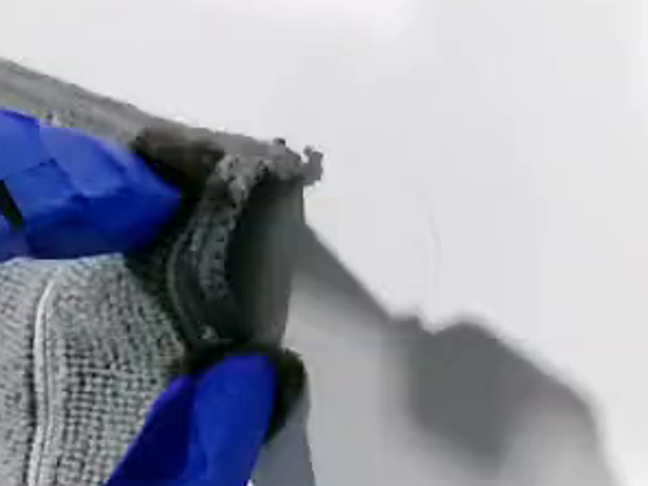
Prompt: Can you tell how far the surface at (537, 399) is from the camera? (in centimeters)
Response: Roughly 11.5 centimeters from the viewpoint.

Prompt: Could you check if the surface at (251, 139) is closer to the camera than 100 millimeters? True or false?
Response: false

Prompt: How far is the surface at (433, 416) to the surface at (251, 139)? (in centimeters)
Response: About 4.6 centimeters apart.

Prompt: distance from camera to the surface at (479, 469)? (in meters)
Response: 0.120 meters.

